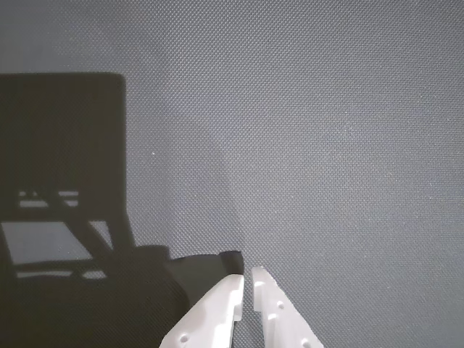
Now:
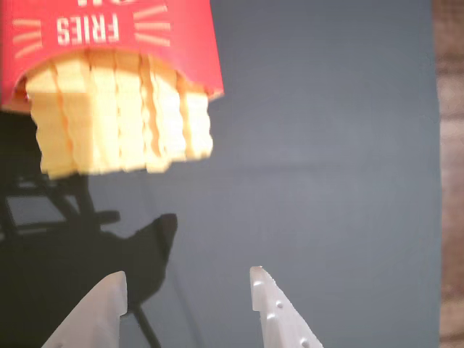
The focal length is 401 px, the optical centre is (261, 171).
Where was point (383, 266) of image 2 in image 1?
out of view
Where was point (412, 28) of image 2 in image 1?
out of view
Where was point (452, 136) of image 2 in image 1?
out of view
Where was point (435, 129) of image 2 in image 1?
out of view
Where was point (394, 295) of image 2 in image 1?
out of view
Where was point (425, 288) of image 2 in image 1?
out of view
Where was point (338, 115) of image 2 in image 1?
out of view
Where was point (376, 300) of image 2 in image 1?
out of view
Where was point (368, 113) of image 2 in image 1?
out of view
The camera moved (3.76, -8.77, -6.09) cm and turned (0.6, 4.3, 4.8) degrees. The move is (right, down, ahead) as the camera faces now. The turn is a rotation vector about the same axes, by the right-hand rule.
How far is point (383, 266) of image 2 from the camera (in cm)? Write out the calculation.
In image 1: out of view, so can't triangulate
Depth by eye ~ 20.1 cm
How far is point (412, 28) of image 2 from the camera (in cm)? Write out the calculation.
In image 1: out of view, so can't triangulate
Depth by eye ~ 20.3 cm
